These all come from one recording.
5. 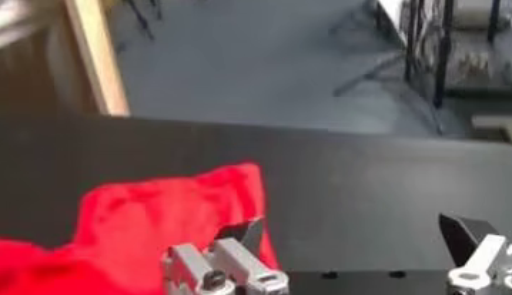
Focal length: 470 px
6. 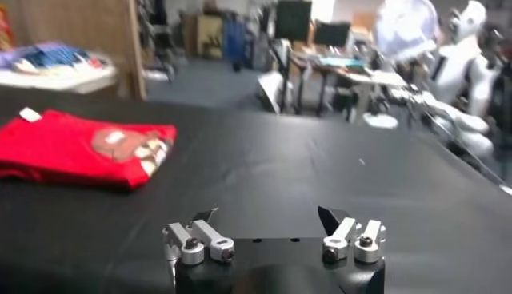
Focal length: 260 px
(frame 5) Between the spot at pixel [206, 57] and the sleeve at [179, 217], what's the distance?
approx 2.63 m

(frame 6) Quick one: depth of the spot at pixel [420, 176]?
I'd say 0.59 m.

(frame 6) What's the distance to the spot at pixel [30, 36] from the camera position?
Maybe 1.43 m.

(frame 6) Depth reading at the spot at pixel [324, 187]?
Close to 0.49 m.

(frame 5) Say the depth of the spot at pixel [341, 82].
It's about 2.48 m away.

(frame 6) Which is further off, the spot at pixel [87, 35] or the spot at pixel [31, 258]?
The spot at pixel [87, 35], by depth.

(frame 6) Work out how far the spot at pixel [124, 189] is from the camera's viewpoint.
Approximately 0.41 m.

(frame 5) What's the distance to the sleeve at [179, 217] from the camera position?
0.37 m or so.

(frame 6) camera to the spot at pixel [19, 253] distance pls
That's 0.28 m.

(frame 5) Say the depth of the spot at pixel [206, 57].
Approximately 2.92 m.

